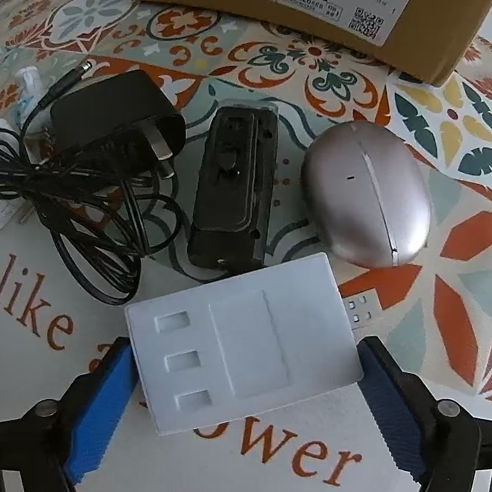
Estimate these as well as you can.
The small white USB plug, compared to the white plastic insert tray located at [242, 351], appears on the right side in the image.
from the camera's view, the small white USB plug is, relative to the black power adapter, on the right.
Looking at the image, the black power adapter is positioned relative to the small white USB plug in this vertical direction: up.
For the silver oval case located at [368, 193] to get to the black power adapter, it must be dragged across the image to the left.
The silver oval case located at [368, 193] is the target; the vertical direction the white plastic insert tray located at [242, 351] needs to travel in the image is up.
